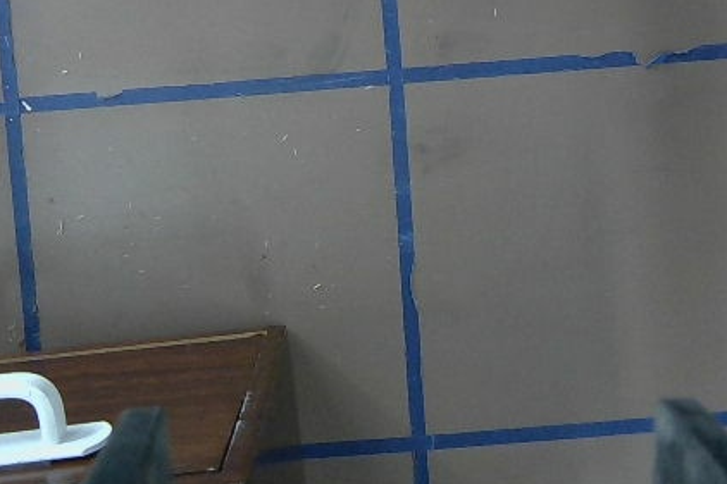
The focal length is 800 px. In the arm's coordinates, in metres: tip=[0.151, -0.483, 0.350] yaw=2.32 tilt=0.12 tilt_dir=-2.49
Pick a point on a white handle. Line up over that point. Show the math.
White handle: pixel (57, 441)
Spot straight below the gripper: (364, 232)
Error right in the image ≈ -0.154 m
Error up in the image ≈ -0.083 m
Image right, in the arm's axes = (cos(yaw), sin(yaw)) = (cos(2.32), sin(2.32)) = (-0.681, 0.732)
Image up, in the arm's axes = (-sin(yaw), cos(yaw)) = (-0.732, -0.681)
Move = error right × image right + error up × image up = -0.154 × (-0.681, 0.732) + (-0.083) × (-0.732, -0.681) = (0.166, -0.056) m
New position = tip + move = (0.151, -0.483) + (0.166, -0.056) = (0.317, -0.539) m
Length of the move = √(0.166² + (-0.056)²) = 0.175 m
Lined up already (within 0.02 m)? 0.175 ≥ 0.02, so no
